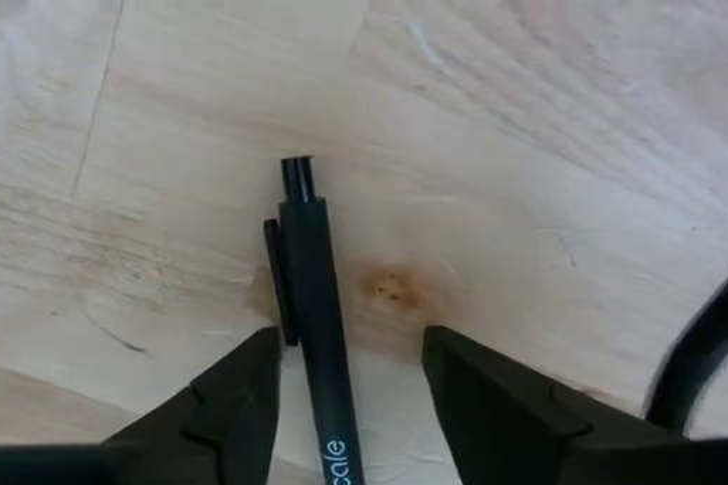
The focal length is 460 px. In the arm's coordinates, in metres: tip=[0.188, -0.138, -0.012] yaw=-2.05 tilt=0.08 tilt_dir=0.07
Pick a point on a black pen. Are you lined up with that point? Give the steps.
Black pen: pixel (298, 240)
Spot straight below the gripper: (349, 339)
Error right in the picture ~ -0.012 m
Error up in the picture ~ 0.025 m
Picture right, in the arm's axes = (cos(yaw), sin(yaw)) = (cos(-2.05), sin(-2.05)) = (-0.461, -0.887)
Picture up, in the arm's axes = (-sin(yaw), cos(yaw)) = (0.887, -0.461)
Move = error right * picture right + error up * picture up = -0.012 * (-0.461, -0.887) + 0.025 * (0.887, -0.461) = (0.028, -0.001) m
Target = tip + move = (0.188, -0.138) + (0.028, -0.001) = (0.216, -0.139) m
Distance to move = sqrt(0.028**2 + (-0.001)**2) = 0.028 m
Lined up (within 0.02 m)? 0.028 >= 0.02, so no
